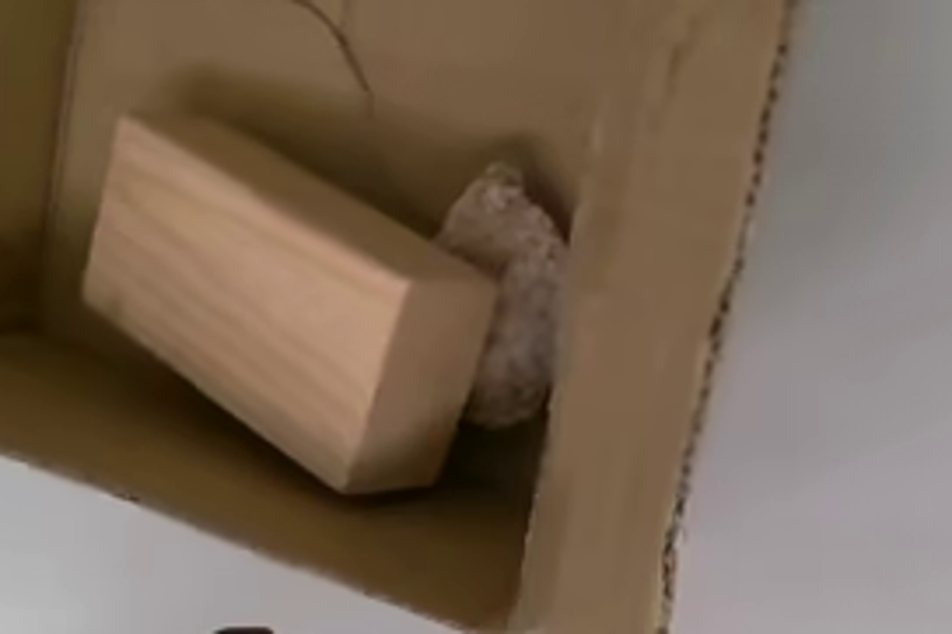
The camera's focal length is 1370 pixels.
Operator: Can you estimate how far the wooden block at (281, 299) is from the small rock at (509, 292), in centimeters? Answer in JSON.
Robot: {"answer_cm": 6.0}
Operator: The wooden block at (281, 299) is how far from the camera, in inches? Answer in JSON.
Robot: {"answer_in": 13.9}
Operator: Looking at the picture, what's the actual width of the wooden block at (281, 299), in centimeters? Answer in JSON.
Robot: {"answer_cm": 6.6}
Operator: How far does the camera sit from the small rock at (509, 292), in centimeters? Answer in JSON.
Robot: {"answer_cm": 36.7}
